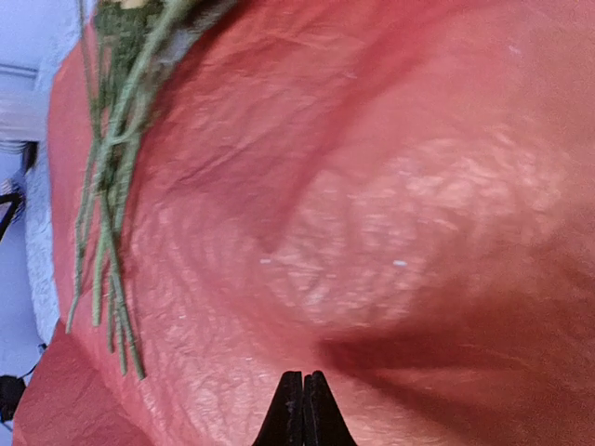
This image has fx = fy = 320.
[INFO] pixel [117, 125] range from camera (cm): 14.3
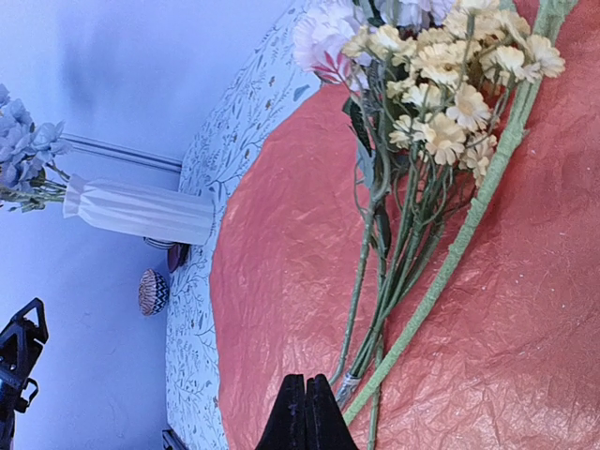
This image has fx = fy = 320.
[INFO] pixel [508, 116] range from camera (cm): 12.8
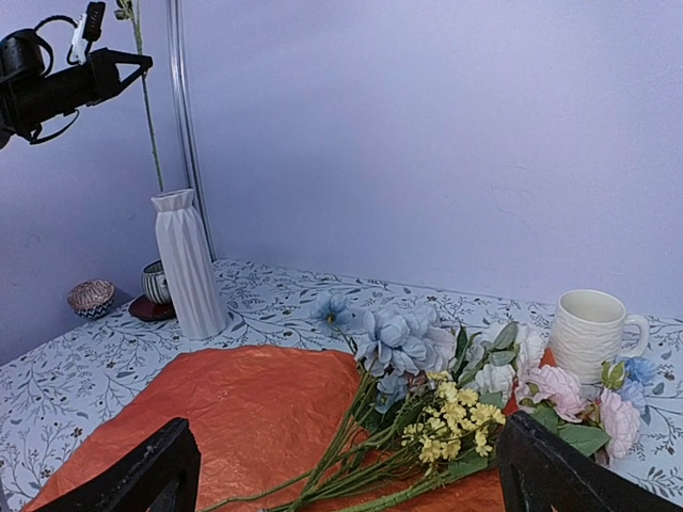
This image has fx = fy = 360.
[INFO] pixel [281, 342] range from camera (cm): 54.0
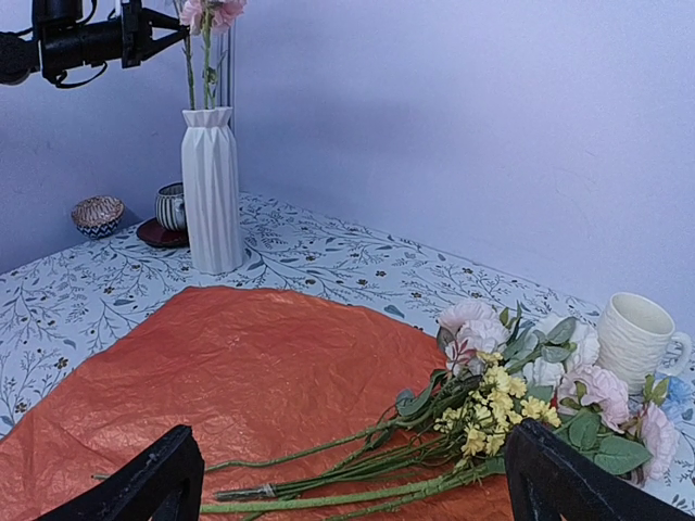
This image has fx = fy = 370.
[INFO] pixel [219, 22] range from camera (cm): 36.4
